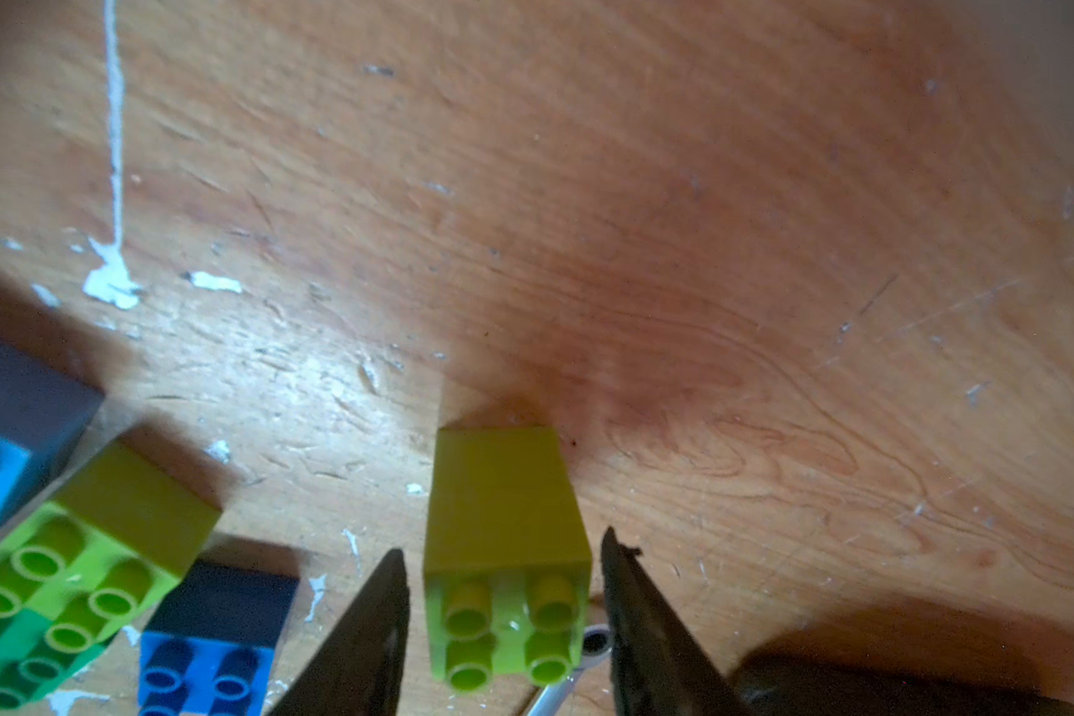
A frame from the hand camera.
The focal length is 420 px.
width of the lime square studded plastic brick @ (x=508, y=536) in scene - 32 millimetres
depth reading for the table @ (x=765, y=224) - 96 millimetres
